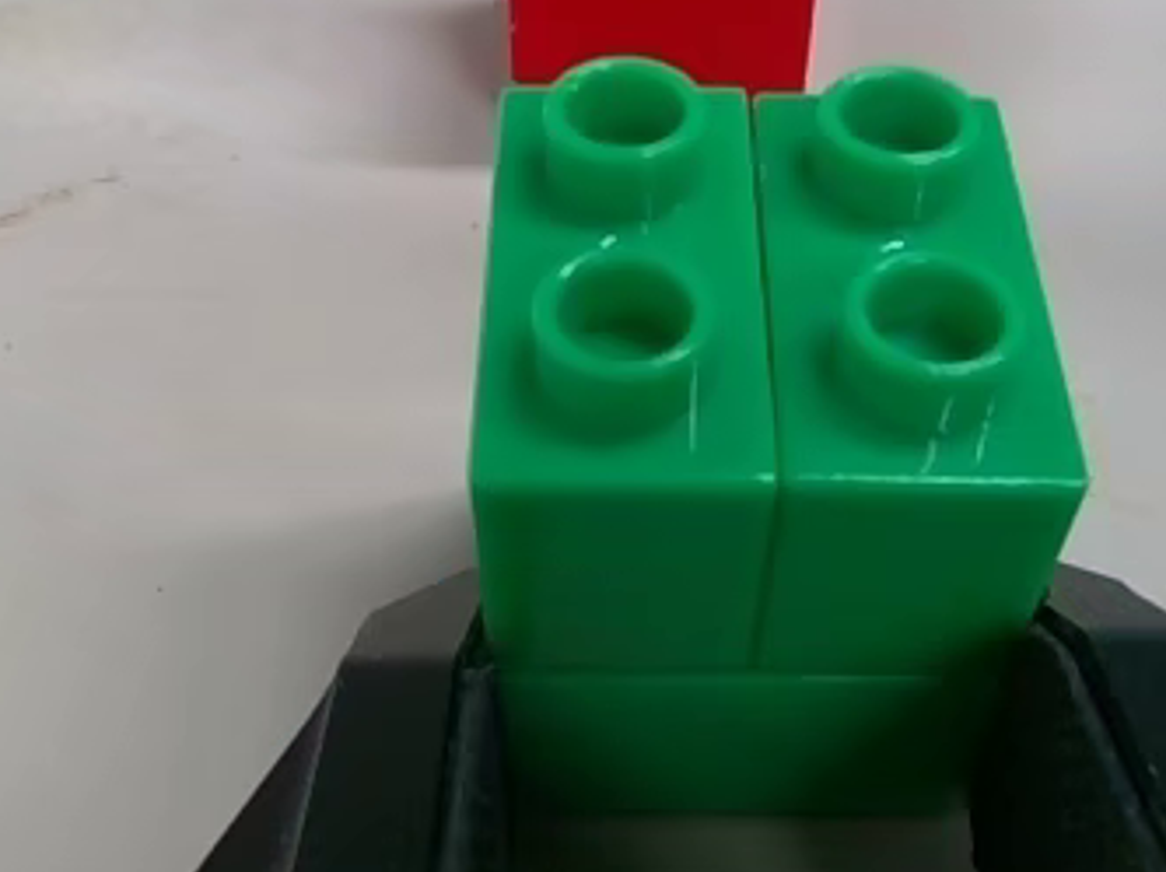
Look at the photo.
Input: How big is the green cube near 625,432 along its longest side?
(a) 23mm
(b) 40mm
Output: b
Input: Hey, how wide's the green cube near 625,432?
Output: 16mm
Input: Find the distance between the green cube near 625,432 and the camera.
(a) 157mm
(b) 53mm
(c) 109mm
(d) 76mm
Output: d
